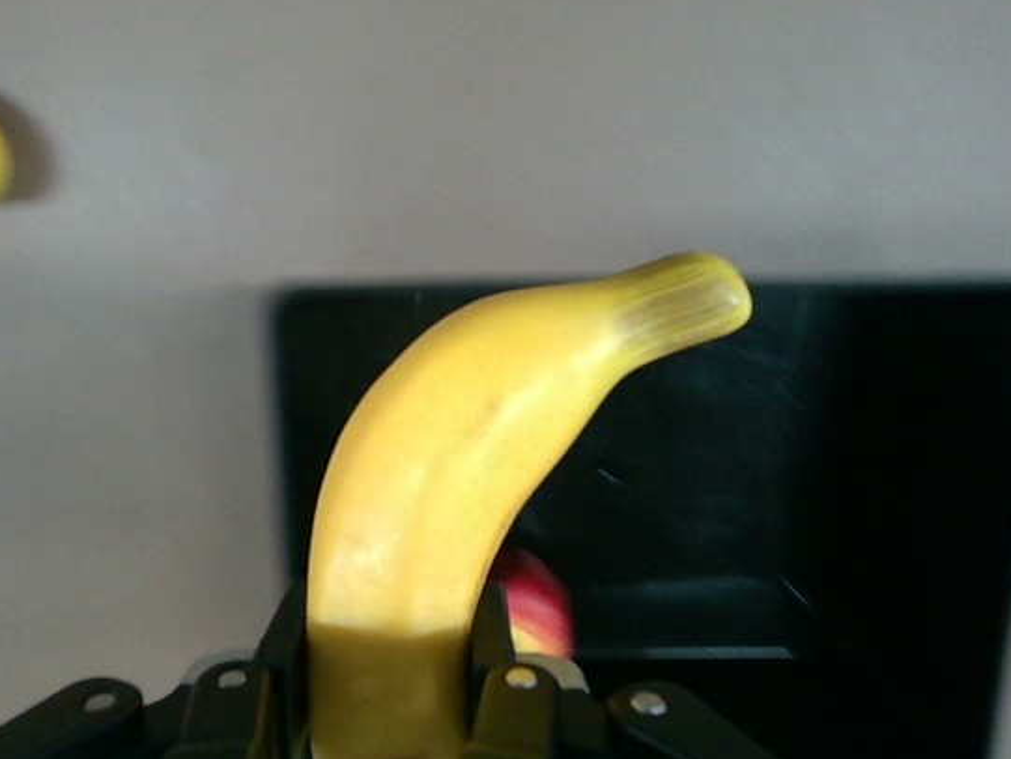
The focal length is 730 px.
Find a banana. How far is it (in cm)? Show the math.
Pixel: (464, 425)
Opposite edges: (314, 749), (603, 279)
Size in the image = sqrt((603 - 314)^2 + (749 - 279)^2) = 552 px
Actual size ≈ 10.1 cm
Depth = focal length * actual size / size in the image = 730 * 10.1 / 552 = 13.4 cm
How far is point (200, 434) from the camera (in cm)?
40.7
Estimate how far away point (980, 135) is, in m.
0.365
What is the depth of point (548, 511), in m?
0.409
